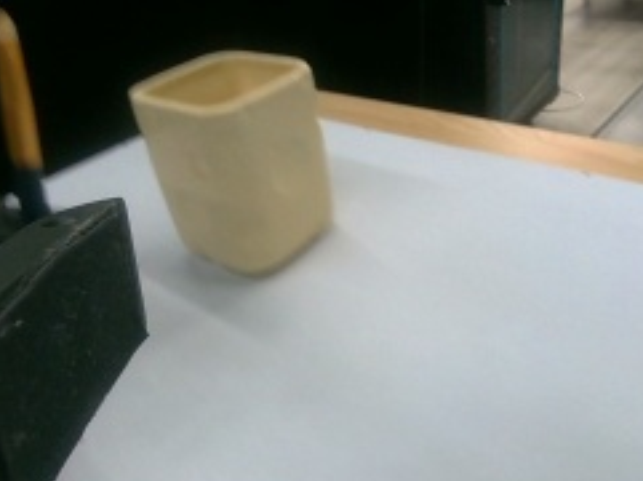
Query: Tell me how long the cup is, end to end. I need it in centimetres. Round it. Tell me briefly.
Result: Around 14 centimetres long.
Query: How wide is the cup, for grasping purposes in centimetres? Round it. Tell me briefly.
Result: About 10 centimetres, judging by the image.
Query: Estimate the distance from the camera to the cup. I need it in centimetres. Round it. Tell me briefly.
Result: It's about 29 centimetres away.
